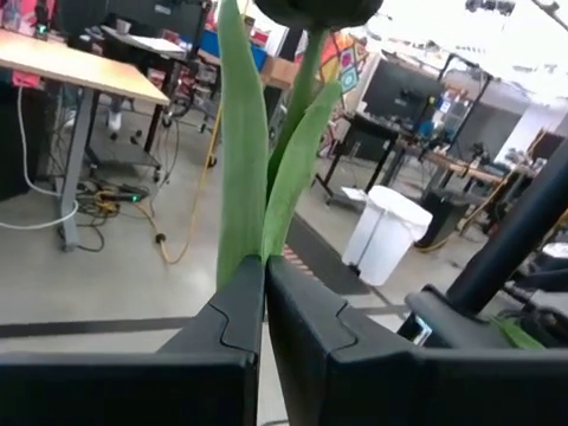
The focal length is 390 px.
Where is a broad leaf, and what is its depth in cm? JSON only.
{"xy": [245, 126], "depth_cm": 10.4}
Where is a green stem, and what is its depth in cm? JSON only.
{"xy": [303, 84], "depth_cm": 11.6}
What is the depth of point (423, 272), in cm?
319.2
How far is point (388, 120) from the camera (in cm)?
380.0
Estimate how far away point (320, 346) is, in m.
0.062
